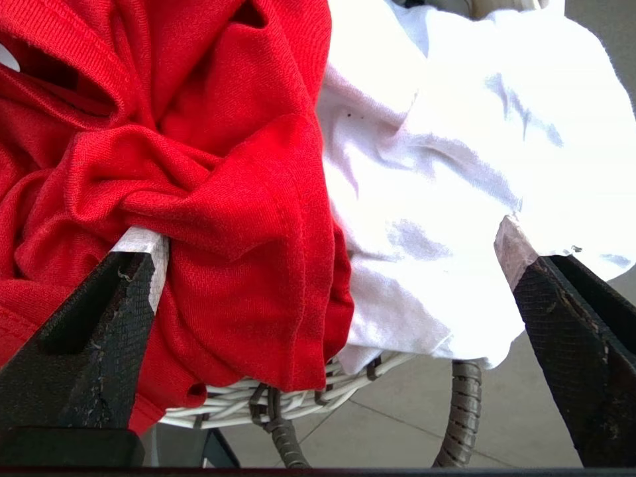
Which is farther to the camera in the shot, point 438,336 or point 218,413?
point 218,413

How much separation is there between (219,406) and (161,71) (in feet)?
0.707

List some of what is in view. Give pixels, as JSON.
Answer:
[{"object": "white cloth", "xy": [472, 166]}]

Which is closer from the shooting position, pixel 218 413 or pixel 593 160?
pixel 593 160

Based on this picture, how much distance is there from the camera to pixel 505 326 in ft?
0.615

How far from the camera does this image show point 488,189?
0.158 metres

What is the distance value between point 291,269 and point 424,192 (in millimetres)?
63

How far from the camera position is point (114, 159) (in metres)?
0.124

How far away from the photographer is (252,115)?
0.131 metres

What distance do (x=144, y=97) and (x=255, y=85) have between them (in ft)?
0.119

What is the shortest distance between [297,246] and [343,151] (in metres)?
0.049

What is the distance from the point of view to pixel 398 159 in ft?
0.519

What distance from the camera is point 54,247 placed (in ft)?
0.458

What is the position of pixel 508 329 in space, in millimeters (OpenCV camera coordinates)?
(83, 40, 189)

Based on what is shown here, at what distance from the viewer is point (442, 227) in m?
0.161

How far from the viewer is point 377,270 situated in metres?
0.172

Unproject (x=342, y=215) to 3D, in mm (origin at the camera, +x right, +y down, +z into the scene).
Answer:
(9, -8, 160)
